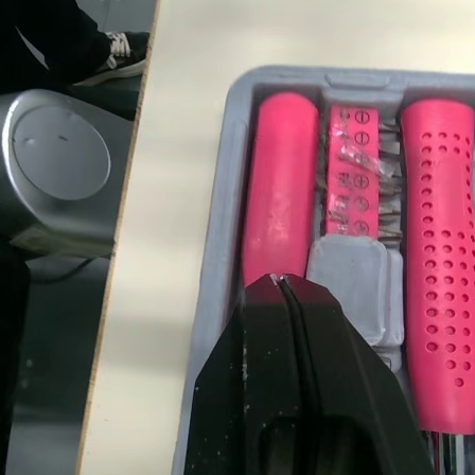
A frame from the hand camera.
**Question:** Which way would a fan aimed from the bit strip at (350, 172) at the plain pink handle at (278, 177) push the air, right or left as seen by the camera?
**Answer:** left

**Question:** Scanning this image left to right, as in English, would you reach the bit strip at (350, 172) after or before the centre?
**Answer:** after

